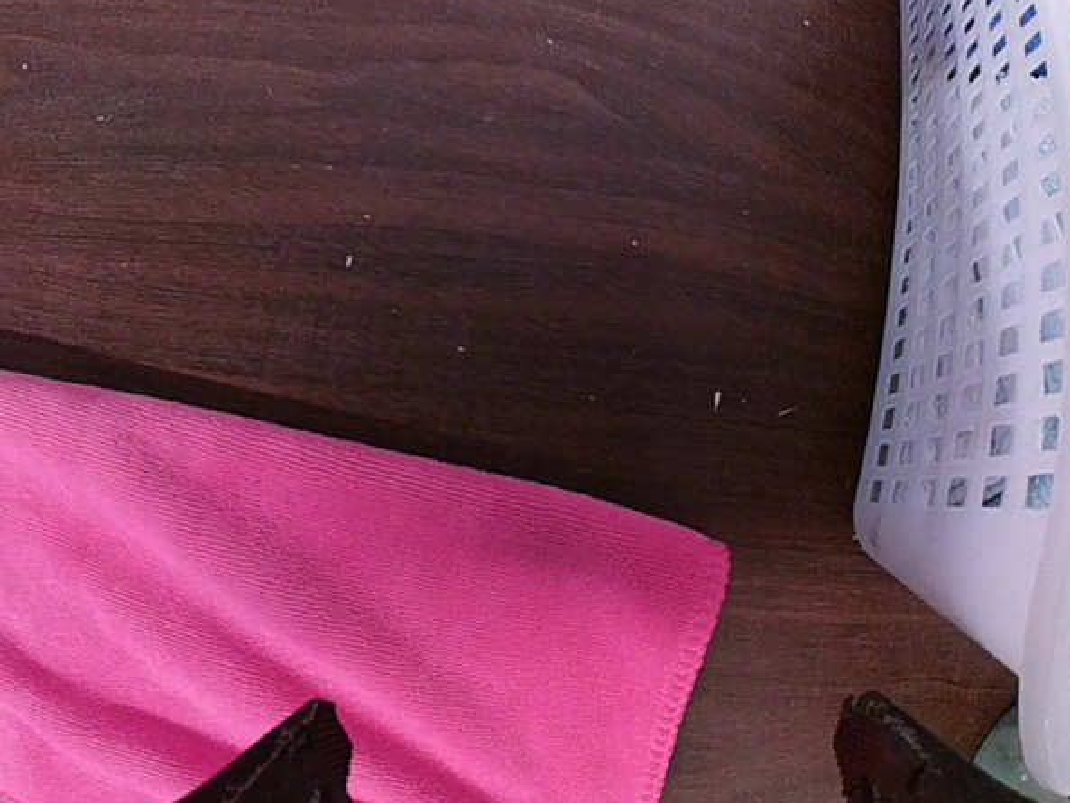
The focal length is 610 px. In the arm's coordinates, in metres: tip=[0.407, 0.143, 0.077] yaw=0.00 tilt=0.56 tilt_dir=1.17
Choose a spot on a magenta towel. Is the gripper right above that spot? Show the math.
Magenta towel: at (213, 571)
Spot straight below the gripper: (543, 652)
Offset right in the image ≈ -0.082 m
Offset up in the image ≈ 0.021 m
Image right, in the arm's axes = (cos(yaw), sin(yaw)) = (cos(0.00), sin(0.00)) = (1.000, 0.000)
Image up, in the arm's axes = (-sin(yaw), cos(yaw)) = (0.000, 1.000)
Move = offset right × image right + offset up × image up = -0.082 × (1.000, 0.000) + 0.021 × (0.000, 1.000) = (-0.082, 0.021) m
New position = tip + move = (0.407, 0.143) + (-0.082, 0.021) = (0.325, 0.164) m
Length of the move = √((-0.082)² + 0.021²) = 0.085 m
Lined up (within 0.02 m)? 0.085 ≥ 0.02, so no
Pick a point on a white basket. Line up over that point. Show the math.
White basket: at (980, 507)
Spot straight below the gripper: (543, 652)
Offset right in the image ≈ 0.078 m
Offset up in the image ≈ 0.036 m
Image right, in the arm's axes = (cos(yaw), sin(yaw)) = (cos(0.00), sin(0.00)) = (1.000, 0.000)
Image up, in the arm's axes = (-sin(yaw), cos(yaw)) = (0.000, 1.000)
Move = offset right × image right + offset up × image up = 0.078 × (1.000, 0.000) + 0.036 × (0.000, 1.000) = (0.078, 0.036) m
New position = tip + move = (0.407, 0.143) + (0.078, 0.036) = (0.485, 0.179) m
Length of the move = √(0.078² + 0.036²) = 0.086 m
Already lined up (within 0.02 m)? 0.086 ≥ 0.02, so no
